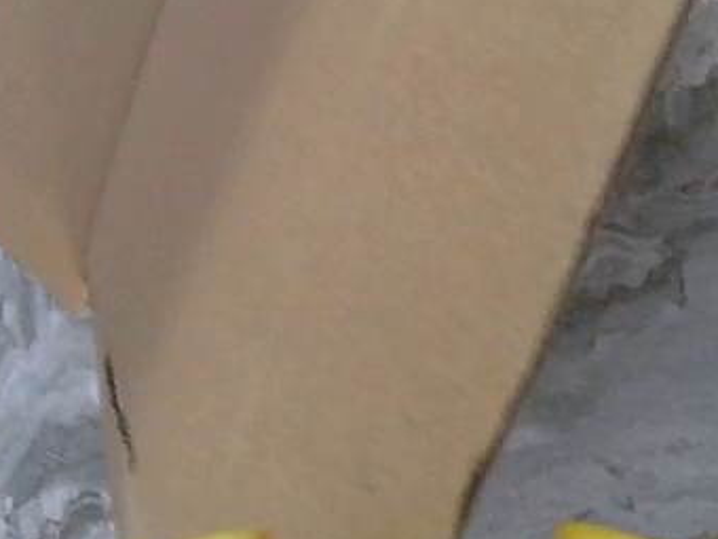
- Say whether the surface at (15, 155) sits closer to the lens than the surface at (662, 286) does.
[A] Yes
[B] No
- [B] No
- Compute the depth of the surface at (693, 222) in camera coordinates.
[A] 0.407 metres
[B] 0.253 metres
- [B] 0.253 metres
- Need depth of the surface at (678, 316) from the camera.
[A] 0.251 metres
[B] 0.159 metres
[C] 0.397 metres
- [A] 0.251 metres
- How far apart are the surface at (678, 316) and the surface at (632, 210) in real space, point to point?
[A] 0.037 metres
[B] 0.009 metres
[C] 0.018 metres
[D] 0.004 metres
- [A] 0.037 metres
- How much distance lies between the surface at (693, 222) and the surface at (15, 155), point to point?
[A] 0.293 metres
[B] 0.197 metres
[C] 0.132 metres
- [A] 0.293 metres
